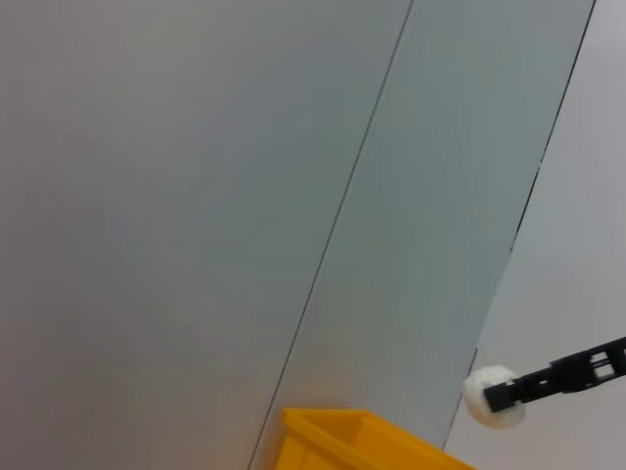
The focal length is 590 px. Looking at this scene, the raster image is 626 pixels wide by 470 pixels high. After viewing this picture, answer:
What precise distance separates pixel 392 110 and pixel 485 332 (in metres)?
0.423

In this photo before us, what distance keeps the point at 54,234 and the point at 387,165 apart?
1.064 feet

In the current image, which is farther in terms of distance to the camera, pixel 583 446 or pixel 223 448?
pixel 583 446

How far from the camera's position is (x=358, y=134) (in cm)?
52.2

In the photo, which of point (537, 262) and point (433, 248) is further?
point (537, 262)

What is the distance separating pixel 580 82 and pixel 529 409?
0.458 meters

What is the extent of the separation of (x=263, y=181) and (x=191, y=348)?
0.134 metres

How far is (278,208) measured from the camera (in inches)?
18.44

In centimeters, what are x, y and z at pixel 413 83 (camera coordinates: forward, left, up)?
(56.5, -10.1, 14.6)

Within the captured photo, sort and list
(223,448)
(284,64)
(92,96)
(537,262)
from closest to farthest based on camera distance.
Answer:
1. (92,96)
2. (284,64)
3. (223,448)
4. (537,262)

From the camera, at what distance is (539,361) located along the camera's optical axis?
0.799 metres

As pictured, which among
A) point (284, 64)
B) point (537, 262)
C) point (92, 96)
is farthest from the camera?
point (537, 262)

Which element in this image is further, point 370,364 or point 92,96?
point 370,364

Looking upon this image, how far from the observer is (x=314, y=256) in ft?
1.700

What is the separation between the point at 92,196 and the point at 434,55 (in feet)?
1.223

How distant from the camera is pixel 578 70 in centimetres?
85.4

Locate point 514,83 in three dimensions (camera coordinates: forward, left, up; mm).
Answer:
(727, -252, 187)

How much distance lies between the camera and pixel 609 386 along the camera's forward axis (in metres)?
0.747

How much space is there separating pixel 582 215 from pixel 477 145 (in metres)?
0.220

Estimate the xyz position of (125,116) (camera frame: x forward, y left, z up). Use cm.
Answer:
(35.0, 10.5, 7.1)

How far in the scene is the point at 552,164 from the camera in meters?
0.843

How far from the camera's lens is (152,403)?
423 millimetres

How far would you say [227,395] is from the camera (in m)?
0.479
